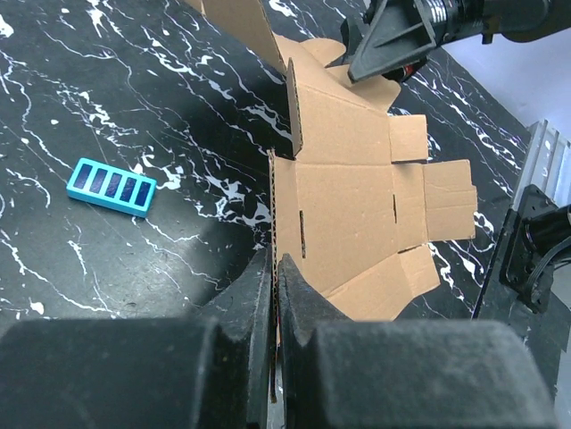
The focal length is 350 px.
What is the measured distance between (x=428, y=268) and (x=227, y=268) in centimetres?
20.3

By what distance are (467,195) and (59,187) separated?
1.240ft

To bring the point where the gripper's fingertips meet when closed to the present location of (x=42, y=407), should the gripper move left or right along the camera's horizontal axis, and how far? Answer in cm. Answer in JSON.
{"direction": "left", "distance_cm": 1.8}

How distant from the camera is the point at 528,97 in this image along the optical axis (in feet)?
2.017

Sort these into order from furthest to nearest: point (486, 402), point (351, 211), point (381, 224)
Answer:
point (381, 224) > point (351, 211) > point (486, 402)

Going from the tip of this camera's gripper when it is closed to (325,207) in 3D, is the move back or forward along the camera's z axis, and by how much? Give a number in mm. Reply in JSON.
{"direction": "forward", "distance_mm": 84}

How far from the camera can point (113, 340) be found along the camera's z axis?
0.105 feet

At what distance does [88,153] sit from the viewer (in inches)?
11.00

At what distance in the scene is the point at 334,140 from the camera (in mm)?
246

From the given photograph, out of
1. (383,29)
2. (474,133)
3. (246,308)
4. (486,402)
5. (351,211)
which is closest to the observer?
(486,402)

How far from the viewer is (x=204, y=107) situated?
34.3cm

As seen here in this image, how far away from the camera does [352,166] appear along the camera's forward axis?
265 millimetres

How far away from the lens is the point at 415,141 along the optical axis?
337 mm

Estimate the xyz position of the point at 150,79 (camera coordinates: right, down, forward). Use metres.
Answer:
(-0.123, -0.131, 0.331)

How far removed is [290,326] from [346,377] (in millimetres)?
46

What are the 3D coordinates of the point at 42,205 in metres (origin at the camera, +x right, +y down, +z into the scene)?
(-0.172, -0.009, 0.251)

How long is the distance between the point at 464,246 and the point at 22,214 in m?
0.438

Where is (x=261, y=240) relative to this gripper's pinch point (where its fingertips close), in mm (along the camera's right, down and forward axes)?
(-13, 2, 162)

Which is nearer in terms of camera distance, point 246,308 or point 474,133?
point 246,308

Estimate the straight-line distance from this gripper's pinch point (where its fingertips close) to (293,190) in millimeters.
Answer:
62

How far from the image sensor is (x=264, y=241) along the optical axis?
31.2 cm

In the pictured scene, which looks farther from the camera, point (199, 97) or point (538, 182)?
point (538, 182)

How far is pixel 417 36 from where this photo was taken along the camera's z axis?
1.066 ft

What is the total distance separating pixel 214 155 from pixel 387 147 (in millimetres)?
160

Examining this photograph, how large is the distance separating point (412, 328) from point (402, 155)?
32.4cm

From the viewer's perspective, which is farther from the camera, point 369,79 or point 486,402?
point 369,79

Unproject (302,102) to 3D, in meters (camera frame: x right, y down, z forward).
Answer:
(0.015, -0.070, 0.215)
